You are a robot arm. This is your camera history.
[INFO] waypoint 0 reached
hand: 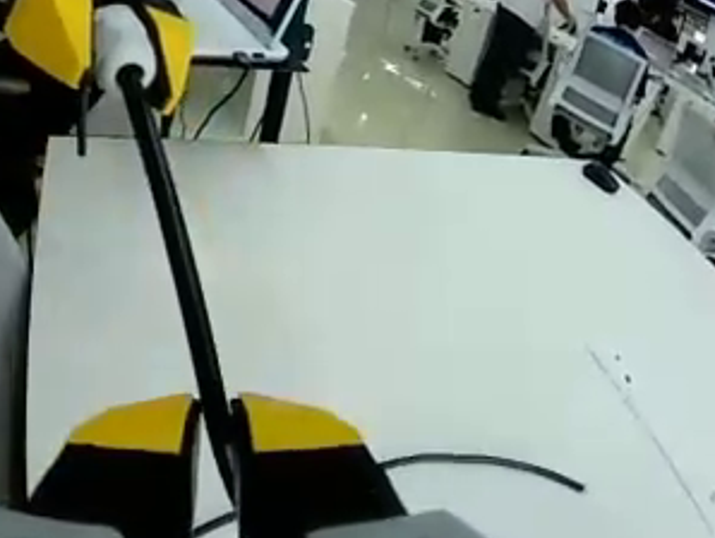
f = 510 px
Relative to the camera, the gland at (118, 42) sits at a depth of 5.0 in.
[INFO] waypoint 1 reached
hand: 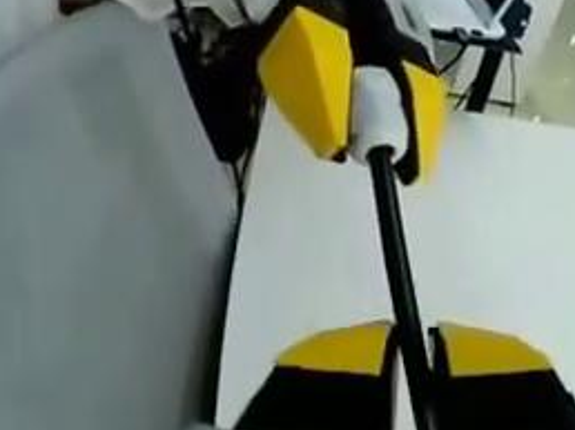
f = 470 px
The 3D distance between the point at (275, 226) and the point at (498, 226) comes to 9.8 in.
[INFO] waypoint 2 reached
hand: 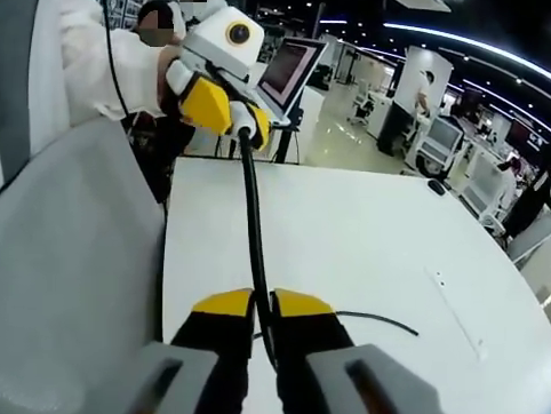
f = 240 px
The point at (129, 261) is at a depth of 11.9 in.
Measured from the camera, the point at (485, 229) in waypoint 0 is 27.9 in away.
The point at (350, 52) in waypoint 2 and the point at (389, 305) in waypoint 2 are 233.6 in apart.
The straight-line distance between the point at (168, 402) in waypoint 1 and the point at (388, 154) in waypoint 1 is 11.1 in.
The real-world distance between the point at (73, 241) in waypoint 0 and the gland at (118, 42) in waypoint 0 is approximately 14.6 in.
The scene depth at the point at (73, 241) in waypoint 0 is 17.1 in.
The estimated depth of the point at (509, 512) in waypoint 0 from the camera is 14.5 in.
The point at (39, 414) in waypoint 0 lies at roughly 11.7 in from the camera.
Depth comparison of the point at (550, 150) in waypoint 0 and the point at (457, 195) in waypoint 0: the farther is the point at (550, 150) in waypoint 0.
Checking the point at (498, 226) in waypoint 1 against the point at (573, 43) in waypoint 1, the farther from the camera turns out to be the point at (573, 43) in waypoint 1.
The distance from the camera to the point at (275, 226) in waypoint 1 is 18.7 in.
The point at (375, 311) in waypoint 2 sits 15.4 in from the camera.
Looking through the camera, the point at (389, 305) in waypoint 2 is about 16.0 in away.
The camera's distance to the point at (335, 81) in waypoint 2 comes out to 198.2 in.
